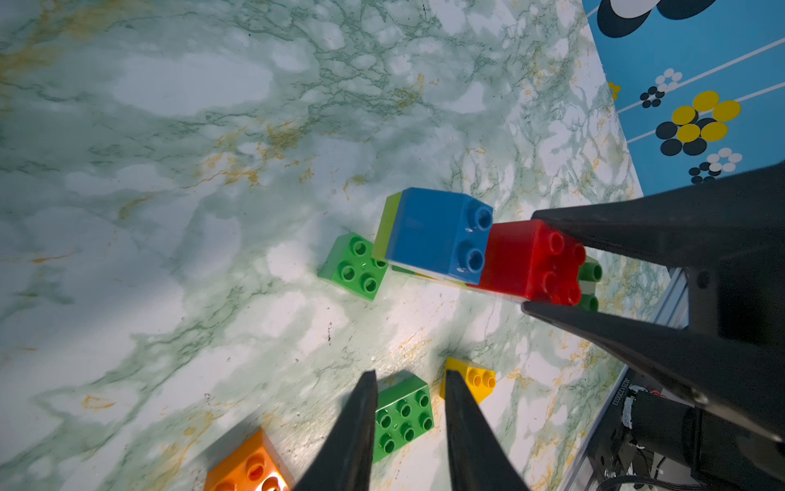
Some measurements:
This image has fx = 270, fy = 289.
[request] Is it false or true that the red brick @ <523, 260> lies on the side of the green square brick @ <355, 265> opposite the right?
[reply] false
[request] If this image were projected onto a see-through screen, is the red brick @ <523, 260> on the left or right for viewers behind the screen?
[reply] left
